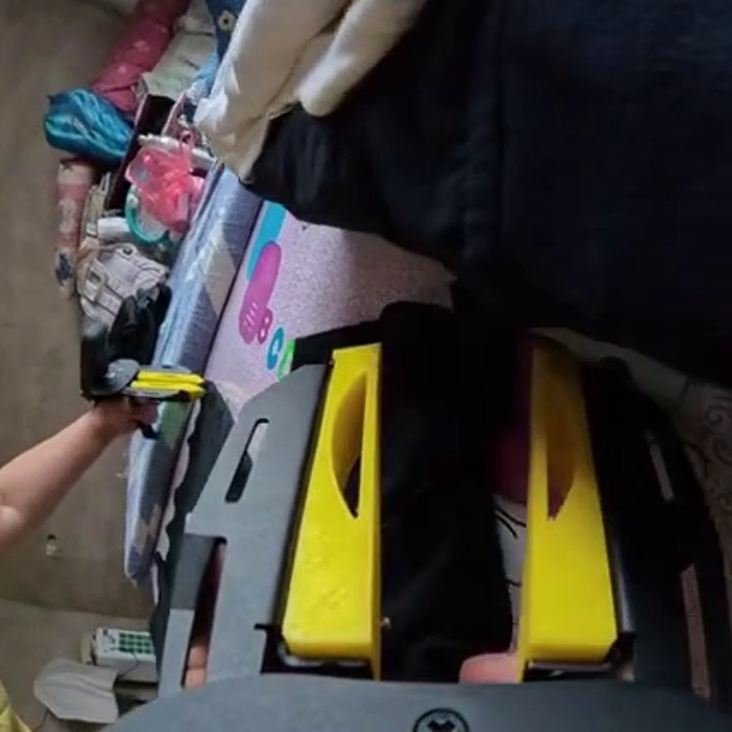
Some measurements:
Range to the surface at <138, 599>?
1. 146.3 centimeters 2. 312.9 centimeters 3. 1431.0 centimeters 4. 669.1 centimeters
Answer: 2
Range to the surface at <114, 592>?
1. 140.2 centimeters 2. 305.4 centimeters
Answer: 2
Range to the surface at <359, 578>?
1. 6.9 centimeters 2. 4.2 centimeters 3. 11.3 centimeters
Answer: 1
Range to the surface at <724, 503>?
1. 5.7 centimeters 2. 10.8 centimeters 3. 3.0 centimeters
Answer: 2
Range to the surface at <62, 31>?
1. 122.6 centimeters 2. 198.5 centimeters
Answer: 2
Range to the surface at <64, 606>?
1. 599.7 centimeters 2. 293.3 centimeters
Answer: 2
